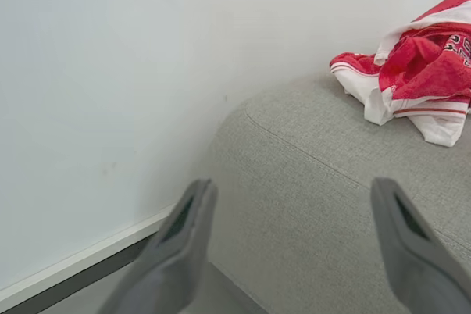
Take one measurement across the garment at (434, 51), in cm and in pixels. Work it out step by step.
Physical size ≈ 12.3 cm
Edges: (417, 18), (468, 112)
Size in the image = √((468 − 417)² + (112 − 18)²) = 107 px
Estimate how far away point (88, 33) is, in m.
0.419
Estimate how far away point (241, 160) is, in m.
0.450
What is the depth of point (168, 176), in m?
0.627
